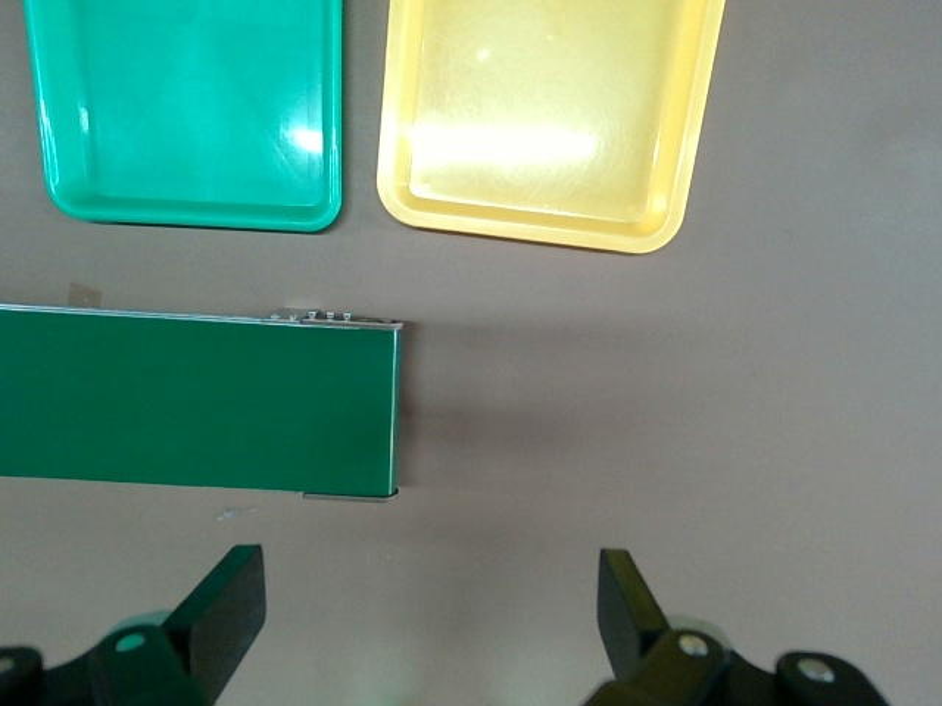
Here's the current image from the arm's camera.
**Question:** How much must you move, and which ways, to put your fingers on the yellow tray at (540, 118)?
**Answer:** 7.2cm to the right / 22.6cm up / 35.9cm forward

